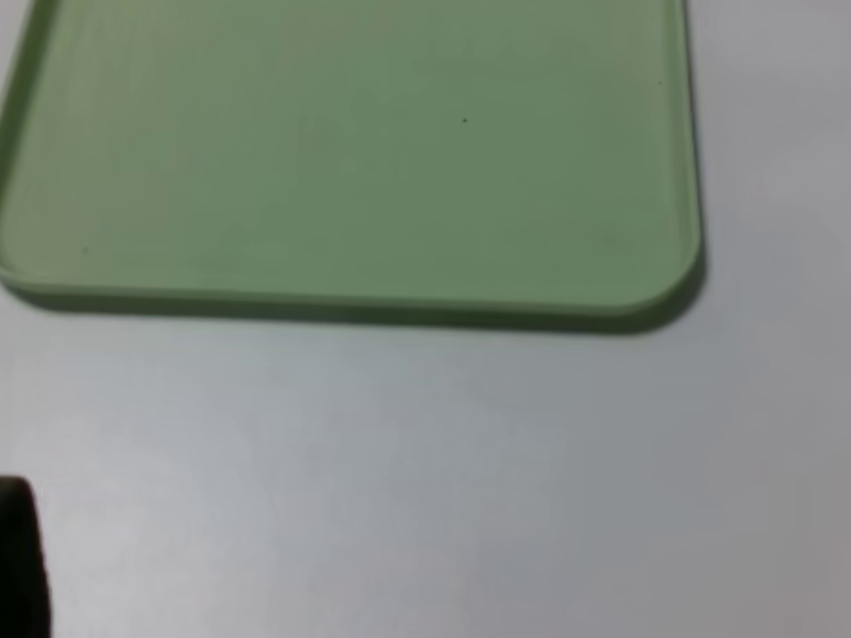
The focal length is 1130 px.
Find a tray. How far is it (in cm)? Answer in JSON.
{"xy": [354, 64], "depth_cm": 44.7}
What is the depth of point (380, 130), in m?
0.430
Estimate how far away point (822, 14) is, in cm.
45.9
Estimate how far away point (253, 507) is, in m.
0.355
